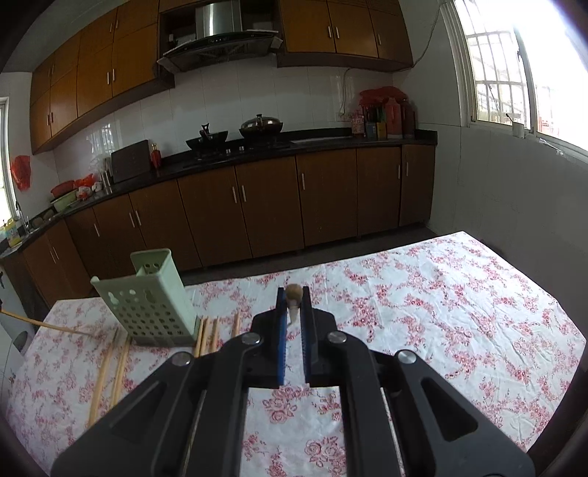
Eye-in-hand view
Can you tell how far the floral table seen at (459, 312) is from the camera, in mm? Approx. 283 millimeters
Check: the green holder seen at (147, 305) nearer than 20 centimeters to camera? No
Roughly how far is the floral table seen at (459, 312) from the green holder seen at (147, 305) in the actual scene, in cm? Approx. 46.9 centimeters
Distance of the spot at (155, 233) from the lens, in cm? Approx. 133.6 centimeters
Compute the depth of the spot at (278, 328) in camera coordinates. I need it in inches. Approx. 3.5 inches
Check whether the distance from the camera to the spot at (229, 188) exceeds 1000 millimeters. Yes
